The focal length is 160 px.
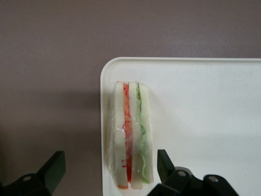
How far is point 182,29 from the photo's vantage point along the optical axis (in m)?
0.241

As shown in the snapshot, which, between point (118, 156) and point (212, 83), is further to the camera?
point (212, 83)

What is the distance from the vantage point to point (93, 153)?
0.284 metres

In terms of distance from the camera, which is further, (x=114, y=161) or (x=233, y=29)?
(x=233, y=29)

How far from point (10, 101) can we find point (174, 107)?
288mm

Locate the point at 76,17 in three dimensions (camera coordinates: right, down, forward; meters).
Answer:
(-0.088, -0.131, 0.250)

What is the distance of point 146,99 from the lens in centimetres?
24.3

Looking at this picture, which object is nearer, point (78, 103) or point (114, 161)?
point (114, 161)

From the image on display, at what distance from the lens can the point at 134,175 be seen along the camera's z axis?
0.188 metres

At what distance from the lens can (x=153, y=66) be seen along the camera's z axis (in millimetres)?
251

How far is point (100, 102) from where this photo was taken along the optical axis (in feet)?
0.883

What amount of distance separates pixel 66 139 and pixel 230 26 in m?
0.324

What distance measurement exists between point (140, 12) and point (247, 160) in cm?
29.8

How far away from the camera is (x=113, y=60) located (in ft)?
0.818

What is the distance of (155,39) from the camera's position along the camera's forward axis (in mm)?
246

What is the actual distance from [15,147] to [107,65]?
23.3cm

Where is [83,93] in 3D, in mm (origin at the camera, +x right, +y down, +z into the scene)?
(-81, -11, 269)
